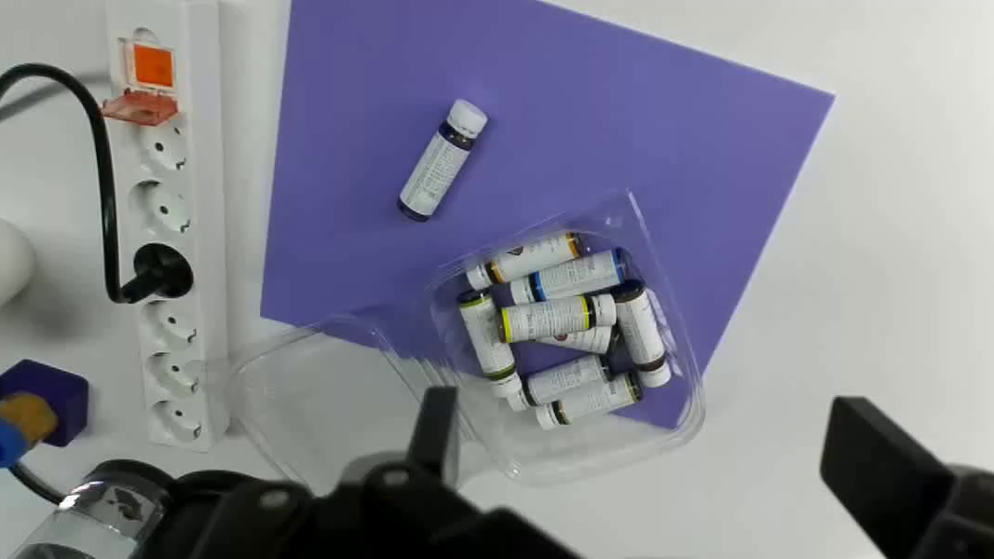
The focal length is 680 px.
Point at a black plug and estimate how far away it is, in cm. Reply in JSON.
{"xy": [164, 273], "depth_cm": 44.9}
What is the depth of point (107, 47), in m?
0.427
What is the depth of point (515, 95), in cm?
42.4
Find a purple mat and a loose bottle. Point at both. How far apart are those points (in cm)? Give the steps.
Purple mat: pixel (364, 56), depth: about 41.8 cm
Loose bottle: pixel (441, 163), depth: about 42.5 cm
Gap across the image: about 7.9 cm
Depth gap = 42.5 - 41.8 = 0.7 cm
Total distance = sqrt(gap across the image^2 + depth gap^2) = sqrt(7.9^2 + 0.7^2) = 7.9 cm
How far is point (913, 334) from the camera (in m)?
0.487
